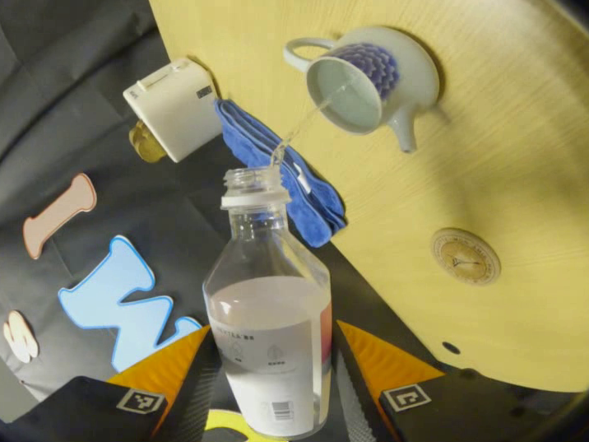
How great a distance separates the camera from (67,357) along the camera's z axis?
16.59 inches

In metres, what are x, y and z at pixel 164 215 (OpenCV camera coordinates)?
(-0.297, -0.015, 0.552)

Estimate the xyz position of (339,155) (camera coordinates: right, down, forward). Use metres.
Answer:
(0.064, -0.102, 0.354)

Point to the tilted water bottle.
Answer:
(269, 326)

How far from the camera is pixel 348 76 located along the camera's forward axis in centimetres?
14.8

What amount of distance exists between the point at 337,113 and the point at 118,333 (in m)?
0.671

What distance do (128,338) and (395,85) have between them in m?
0.699

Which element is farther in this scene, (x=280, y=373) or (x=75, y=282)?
(x=75, y=282)

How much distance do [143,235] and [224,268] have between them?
1.759ft

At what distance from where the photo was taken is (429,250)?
333mm

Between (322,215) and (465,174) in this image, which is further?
(322,215)

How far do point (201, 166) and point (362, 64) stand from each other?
0.548m

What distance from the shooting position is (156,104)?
39.4 cm

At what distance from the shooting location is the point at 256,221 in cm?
10.8

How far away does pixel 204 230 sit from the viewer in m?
0.563

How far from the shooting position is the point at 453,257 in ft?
0.970

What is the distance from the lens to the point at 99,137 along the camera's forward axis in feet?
1.420

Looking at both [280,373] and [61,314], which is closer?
[280,373]
